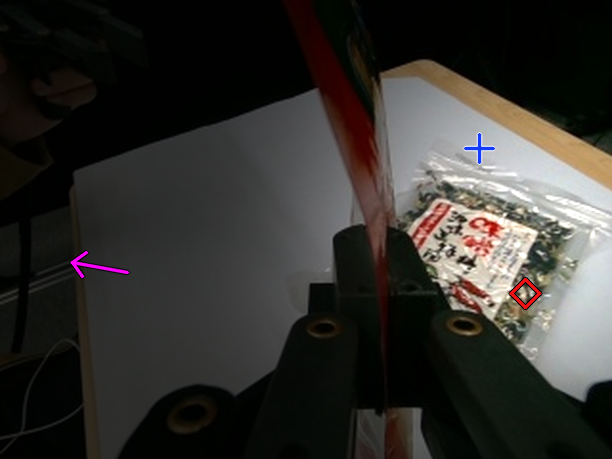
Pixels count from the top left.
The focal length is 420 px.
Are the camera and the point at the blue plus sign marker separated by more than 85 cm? No.
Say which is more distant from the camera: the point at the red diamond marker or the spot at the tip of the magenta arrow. spot at the tip of the magenta arrow
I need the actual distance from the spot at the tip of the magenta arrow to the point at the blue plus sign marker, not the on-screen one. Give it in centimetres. 141.1
